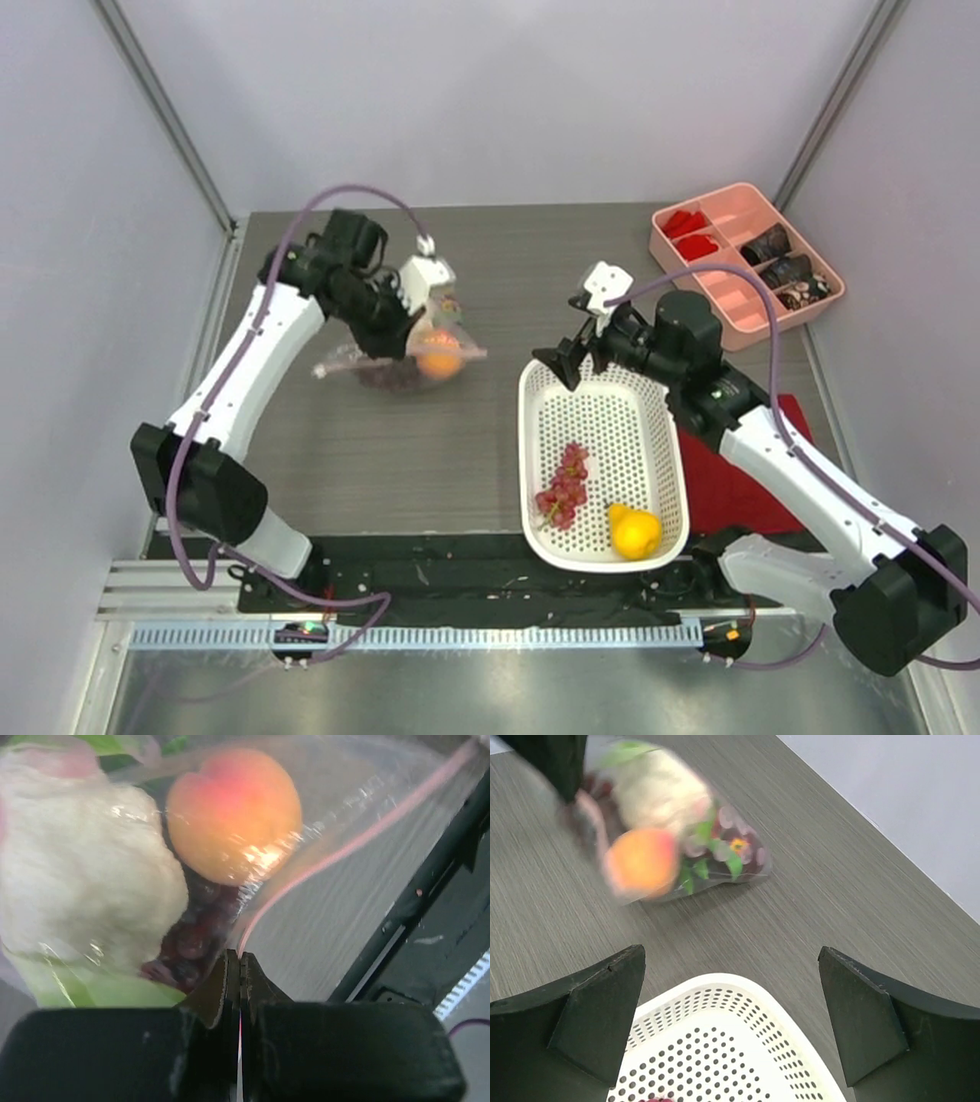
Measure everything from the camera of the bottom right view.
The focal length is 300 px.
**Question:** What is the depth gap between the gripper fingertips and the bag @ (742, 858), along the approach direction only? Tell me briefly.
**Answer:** 0.243 metres.

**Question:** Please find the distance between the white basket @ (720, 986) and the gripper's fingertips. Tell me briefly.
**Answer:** About 0.181 metres straight-line.

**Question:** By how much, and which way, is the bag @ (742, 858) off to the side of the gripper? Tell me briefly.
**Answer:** Looks like 0.011 metres right.

